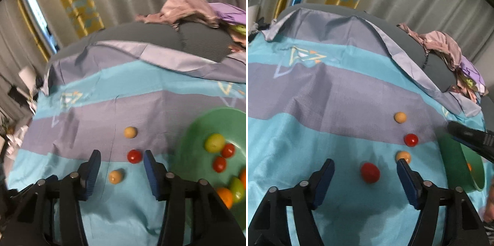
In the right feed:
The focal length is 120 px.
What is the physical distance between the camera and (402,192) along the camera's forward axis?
0.494ft

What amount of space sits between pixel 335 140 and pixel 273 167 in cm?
10.1

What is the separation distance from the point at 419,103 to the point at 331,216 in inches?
12.39

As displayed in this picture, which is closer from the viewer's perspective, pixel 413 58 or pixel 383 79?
pixel 383 79

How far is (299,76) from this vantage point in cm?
19.2

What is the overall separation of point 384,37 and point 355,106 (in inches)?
13.80

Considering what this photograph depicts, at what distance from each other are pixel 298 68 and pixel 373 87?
0.601 ft

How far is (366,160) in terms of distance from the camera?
0.175 m

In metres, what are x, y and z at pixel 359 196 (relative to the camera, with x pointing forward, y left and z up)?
(0.130, 0.014, -0.095)

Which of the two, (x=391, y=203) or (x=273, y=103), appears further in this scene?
(x=273, y=103)

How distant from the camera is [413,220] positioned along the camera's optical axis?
11.5cm

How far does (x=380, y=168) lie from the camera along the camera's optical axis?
0.174m

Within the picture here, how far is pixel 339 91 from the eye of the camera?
0.234m

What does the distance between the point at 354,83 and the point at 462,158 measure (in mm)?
277

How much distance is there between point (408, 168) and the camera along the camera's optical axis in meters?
0.095

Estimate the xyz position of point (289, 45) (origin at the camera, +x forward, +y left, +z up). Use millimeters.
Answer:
(279, 290, 292)

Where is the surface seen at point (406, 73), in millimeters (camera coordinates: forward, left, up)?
(453, -152, 211)

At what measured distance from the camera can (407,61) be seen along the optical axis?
0.440m

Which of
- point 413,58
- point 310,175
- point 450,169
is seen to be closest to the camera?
point 310,175

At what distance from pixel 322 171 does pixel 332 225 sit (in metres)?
0.075

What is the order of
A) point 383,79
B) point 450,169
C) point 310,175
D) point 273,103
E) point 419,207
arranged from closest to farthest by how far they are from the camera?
point 419,207 → point 310,175 → point 273,103 → point 450,169 → point 383,79

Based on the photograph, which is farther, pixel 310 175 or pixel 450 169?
pixel 450 169

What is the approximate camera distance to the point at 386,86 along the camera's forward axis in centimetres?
28.4
